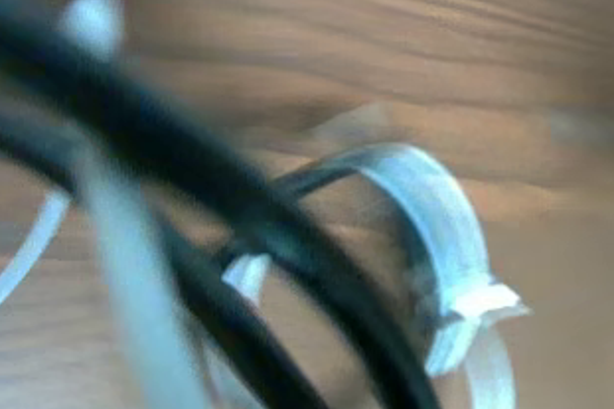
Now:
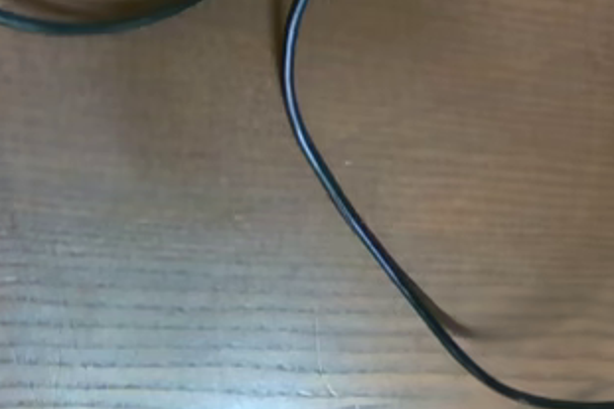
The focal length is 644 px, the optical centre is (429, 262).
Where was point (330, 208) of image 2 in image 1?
out of view
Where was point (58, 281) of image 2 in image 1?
out of view
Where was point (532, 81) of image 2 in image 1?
out of view
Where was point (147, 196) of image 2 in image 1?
out of view
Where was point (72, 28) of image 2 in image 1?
out of view
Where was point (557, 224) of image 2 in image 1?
out of view
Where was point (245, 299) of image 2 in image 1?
out of view
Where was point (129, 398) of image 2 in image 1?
out of view
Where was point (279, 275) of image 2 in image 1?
out of view
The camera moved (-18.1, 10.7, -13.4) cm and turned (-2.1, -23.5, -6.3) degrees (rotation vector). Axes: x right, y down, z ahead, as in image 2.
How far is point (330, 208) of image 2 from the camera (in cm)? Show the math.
Match in image 1: out of view, so can't triangulate
Depth ≈ 24.6 cm
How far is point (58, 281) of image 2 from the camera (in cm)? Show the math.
Match in image 1: out of view, so can't triangulate
Depth ≈ 21.7 cm
